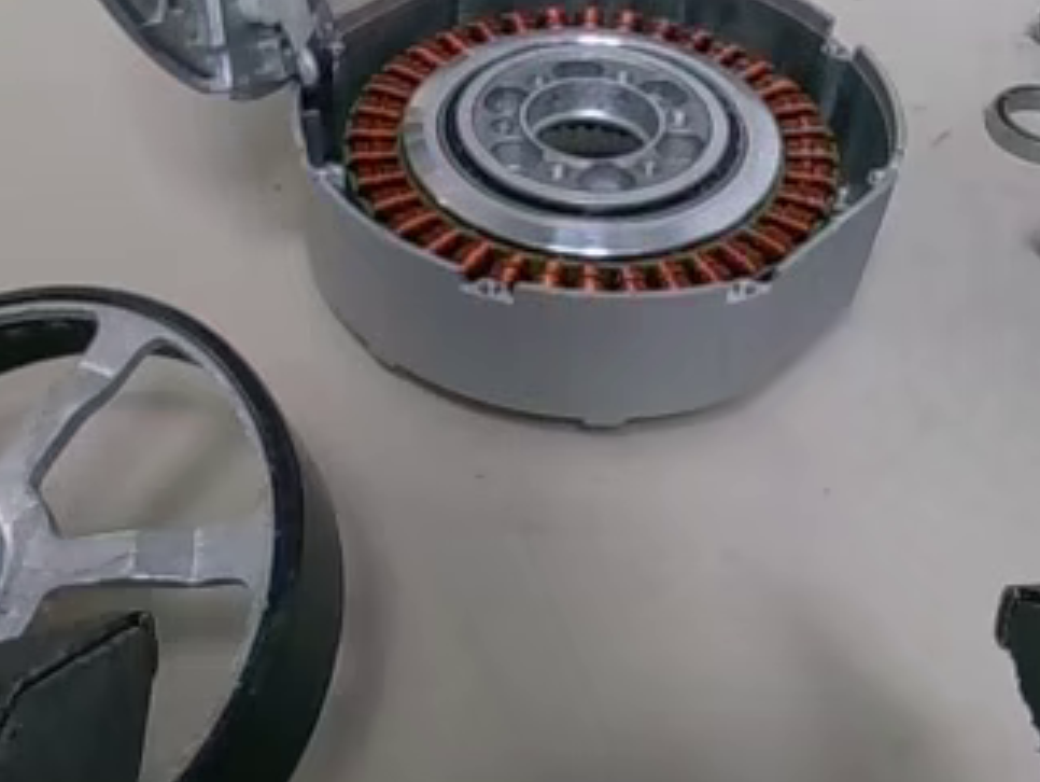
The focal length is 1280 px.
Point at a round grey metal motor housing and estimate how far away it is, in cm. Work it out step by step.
Position in the image: (605, 357)
Endpoints: (303, 120), (874, 244)
Apparent span = sqrt((874 - 303)^2 + (244 - 120)^2) = 584 px
Actual span: about 8.5 cm
Distance from the camera = focal length * actual span / apparent span = 1280 * 8.5 / 584 = 18.6 cm
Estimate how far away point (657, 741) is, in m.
0.15
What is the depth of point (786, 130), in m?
0.19
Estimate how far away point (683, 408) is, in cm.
18.1
